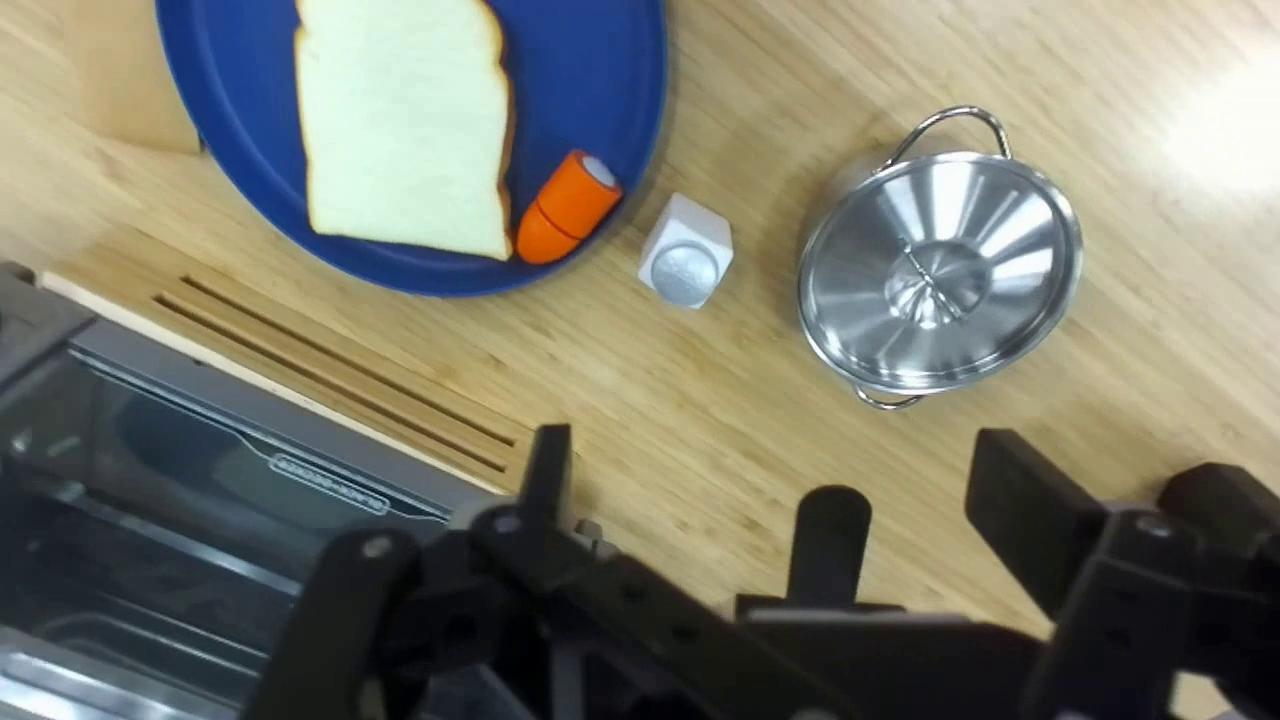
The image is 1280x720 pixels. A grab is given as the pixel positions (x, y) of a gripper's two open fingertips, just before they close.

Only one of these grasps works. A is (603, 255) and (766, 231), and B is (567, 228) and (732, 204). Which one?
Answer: A

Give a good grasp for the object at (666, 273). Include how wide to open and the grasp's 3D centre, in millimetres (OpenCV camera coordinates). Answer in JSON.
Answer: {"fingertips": [[634, 227], [731, 277]], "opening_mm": 55, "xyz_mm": [22, -56, 369]}

